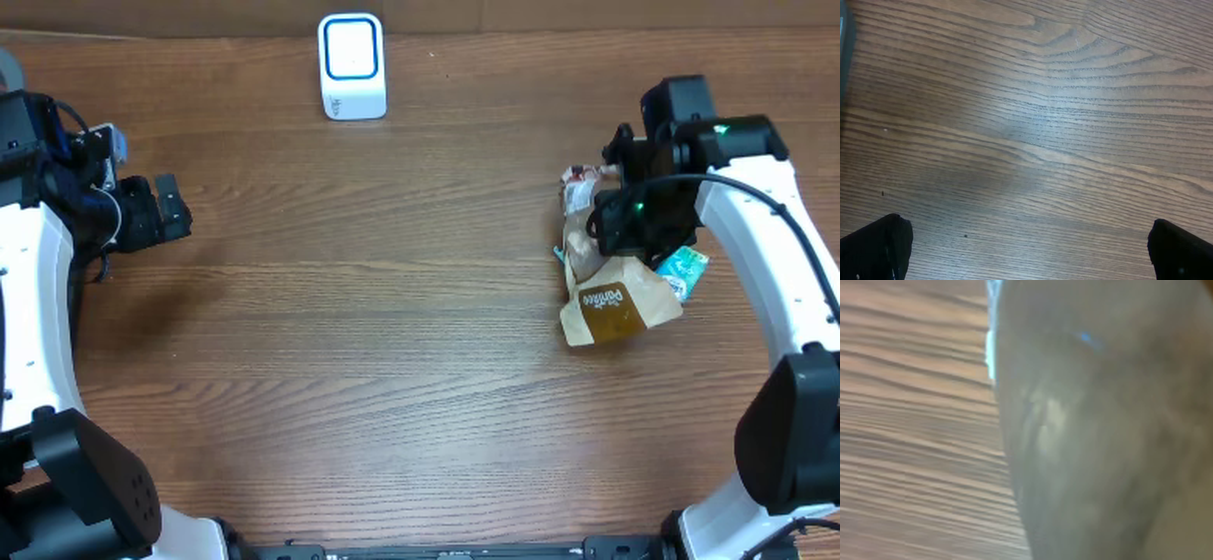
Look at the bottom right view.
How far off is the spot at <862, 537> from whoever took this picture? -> It's about 27.9 centimeters away.
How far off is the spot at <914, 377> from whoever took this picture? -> It's about 23.3 centimeters away.
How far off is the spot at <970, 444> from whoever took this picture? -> It's about 23.5 centimeters away.
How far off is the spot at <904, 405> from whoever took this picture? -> It's about 24.0 centimeters away.
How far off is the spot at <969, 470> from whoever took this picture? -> It's about 24.0 centimeters away.
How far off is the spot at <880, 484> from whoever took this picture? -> It's about 26.2 centimeters away.
